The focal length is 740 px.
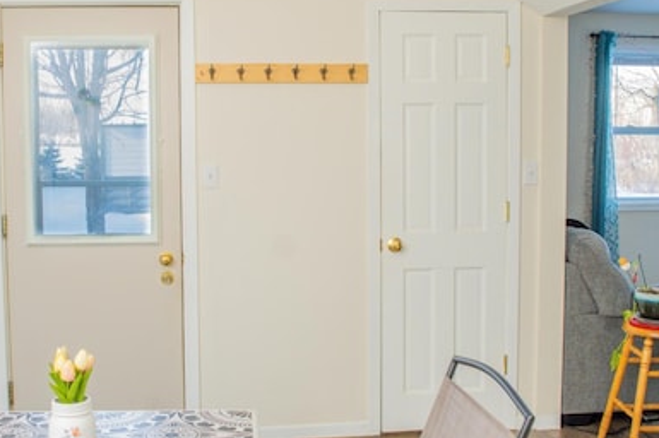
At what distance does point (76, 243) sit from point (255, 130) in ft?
3.23

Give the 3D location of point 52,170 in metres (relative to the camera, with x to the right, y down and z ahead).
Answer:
(-1.28, -0.22, 3.37)

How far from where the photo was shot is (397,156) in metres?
3.56

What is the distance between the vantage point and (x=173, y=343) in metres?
3.48

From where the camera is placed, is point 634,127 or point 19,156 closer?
point 19,156

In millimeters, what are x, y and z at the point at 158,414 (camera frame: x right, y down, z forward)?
(-479, 547, 2071)

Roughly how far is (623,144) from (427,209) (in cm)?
346

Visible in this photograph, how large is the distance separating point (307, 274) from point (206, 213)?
561 millimetres

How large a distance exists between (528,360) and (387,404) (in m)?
0.73

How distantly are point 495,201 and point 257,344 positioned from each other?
1339 millimetres

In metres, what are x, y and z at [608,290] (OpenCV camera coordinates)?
(1.36, 0.35, 3.73)

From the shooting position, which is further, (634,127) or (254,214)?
(634,127)

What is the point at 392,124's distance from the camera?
354 centimetres

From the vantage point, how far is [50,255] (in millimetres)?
3397

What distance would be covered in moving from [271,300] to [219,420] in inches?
59.0

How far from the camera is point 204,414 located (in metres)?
2.08

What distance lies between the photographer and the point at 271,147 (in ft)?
11.4

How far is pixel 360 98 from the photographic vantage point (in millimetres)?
3514

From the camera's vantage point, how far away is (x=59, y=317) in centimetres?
342

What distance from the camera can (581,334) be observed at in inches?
149
